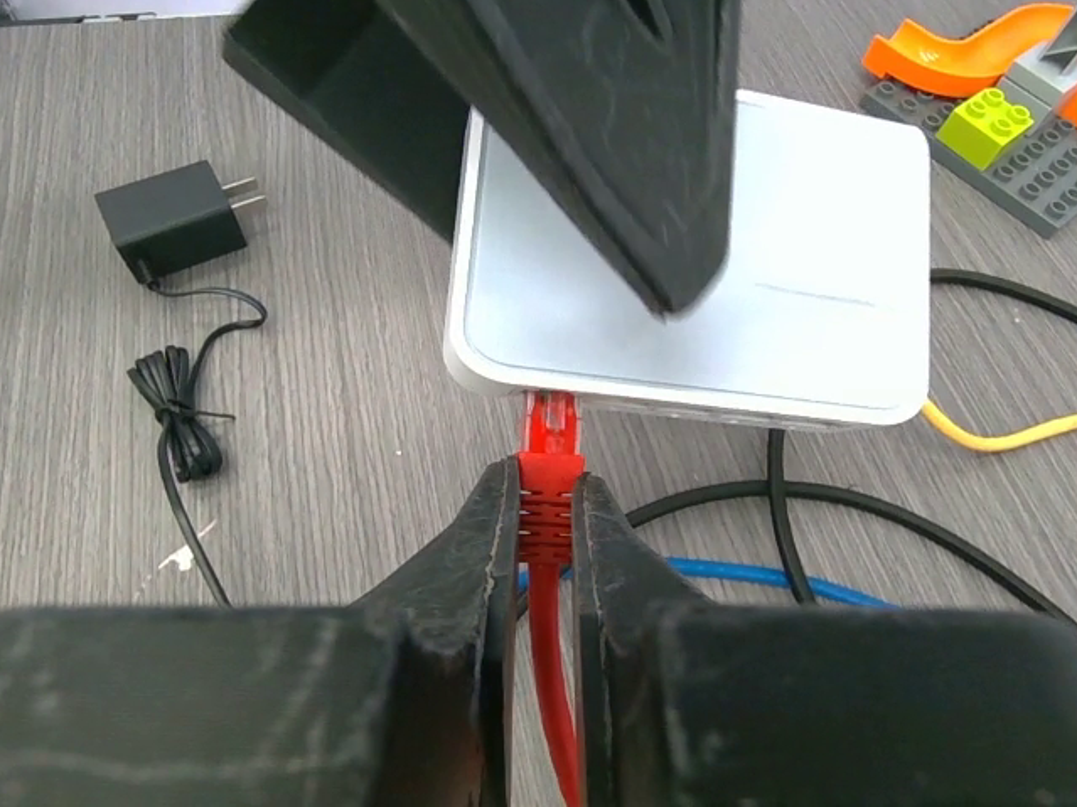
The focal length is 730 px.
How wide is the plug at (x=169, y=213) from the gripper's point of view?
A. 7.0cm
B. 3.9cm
B. 3.9cm
